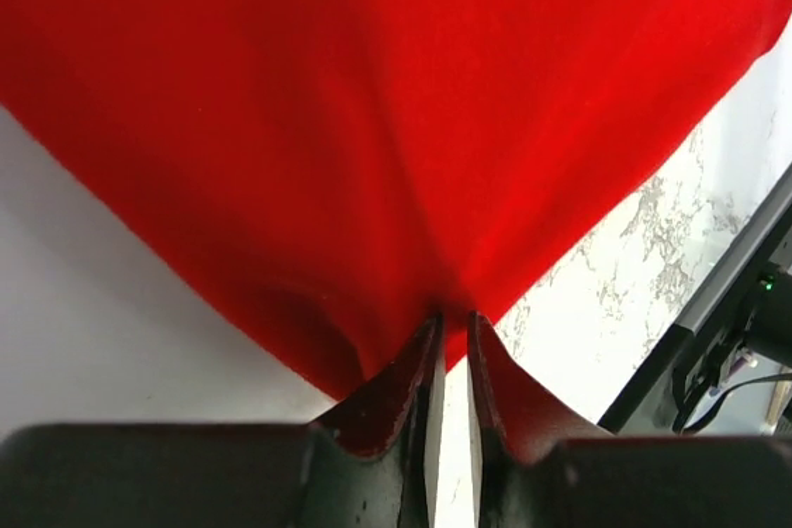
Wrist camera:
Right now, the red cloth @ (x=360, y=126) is 6 centimeters from the gripper tips.
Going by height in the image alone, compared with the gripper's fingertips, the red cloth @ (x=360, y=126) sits higher.
